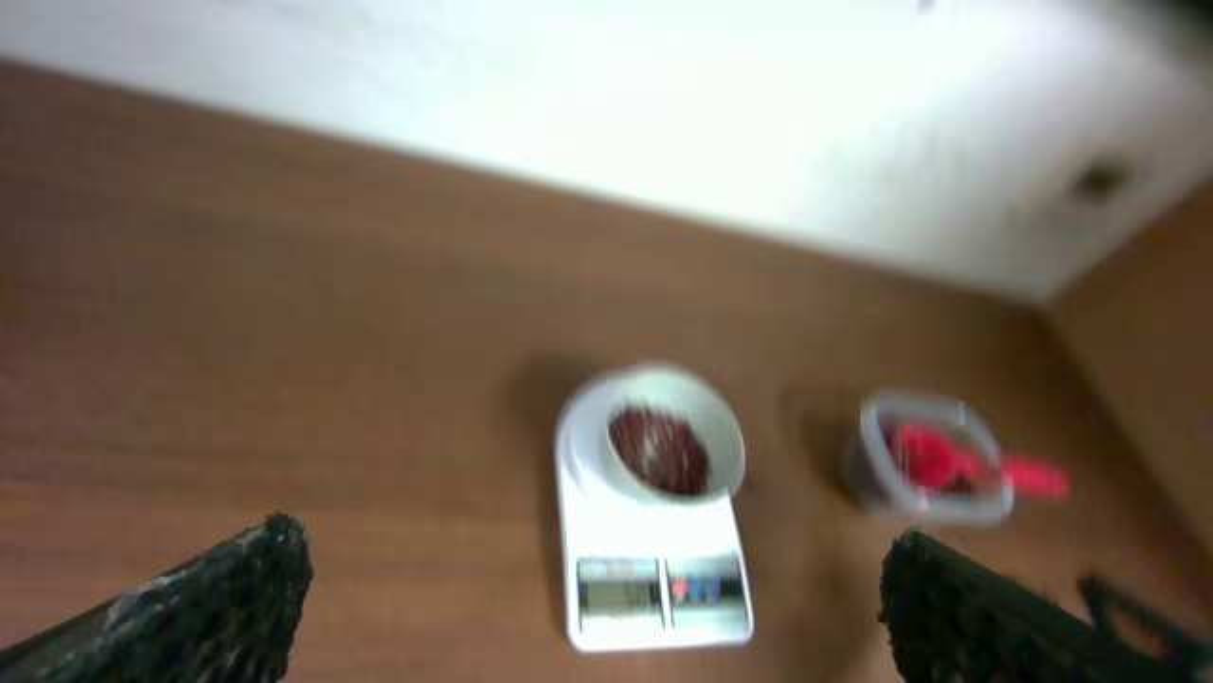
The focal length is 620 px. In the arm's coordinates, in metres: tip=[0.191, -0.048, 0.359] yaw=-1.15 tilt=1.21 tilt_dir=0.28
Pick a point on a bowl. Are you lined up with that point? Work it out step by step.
Bowl: at (658, 387)
Going straight down, the gripper lands: below the picture
Error right in the picture ≈ 0.157 m
Error up in the picture ≈ 0.285 m
Picture right, in the arm's axes = (cos(yaw), sin(yaw)) = (cos(-1.15), sin(-1.15)) = (0.408, -0.913)
Picture up, in the arm's axes = (-sin(yaw), cos(yaw)) = (0.913, 0.408)
Move = error right * picture right + error up * picture up = 0.157 * (0.408, -0.913) + 0.285 * (0.913, 0.408) = (0.324, -0.027) m
Goal = tip + move = (0.191, -0.048) + (0.324, -0.027) = (0.515, -0.075) m
Distance to move = sqrt(0.324^2 + (-0.027)^2) = 0.325 m
Lined up (within 0.02 m)? 0.325 >= 0.02, so no
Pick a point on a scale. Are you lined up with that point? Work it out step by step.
Scale: at (654, 562)
Going straight down, the gripper lands: below the picture
Error right in the picture ≈ 0.169 m
Error up in the picture ≈ 0.152 m
Picture right, in the arm's axes = (cos(yaw), sin(yaw)) = (cos(-1.15), sin(-1.15)) = (0.408, -0.913)
Picture up, in the arm's axes = (-sin(yaw), cos(yaw)) = (0.913, 0.408)
Move = error right * picture right + error up * picture up = 0.169 * (0.408, -0.913) + 0.152 * (0.913, 0.408) = (0.208, -0.092) m
Goal = tip + move = (0.191, -0.048) + (0.208, -0.092) = (0.399, -0.140) m
Distance to move = sqrt(0.208^2 + (-0.092)^2) = 0.227 m
Lined up (within 0.02 m)? 0.227 >= 0.02, so no
